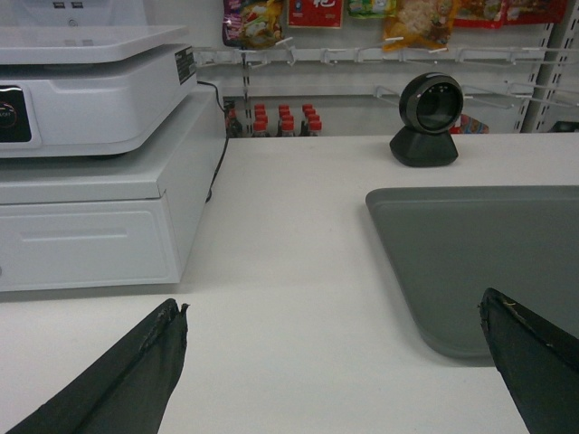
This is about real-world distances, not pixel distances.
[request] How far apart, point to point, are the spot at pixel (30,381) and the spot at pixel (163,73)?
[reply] Approx. 275 millimeters.
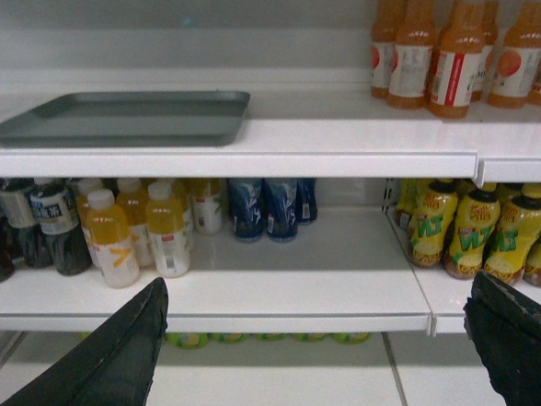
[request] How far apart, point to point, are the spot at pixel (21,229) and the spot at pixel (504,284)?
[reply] Approx. 811 millimeters.
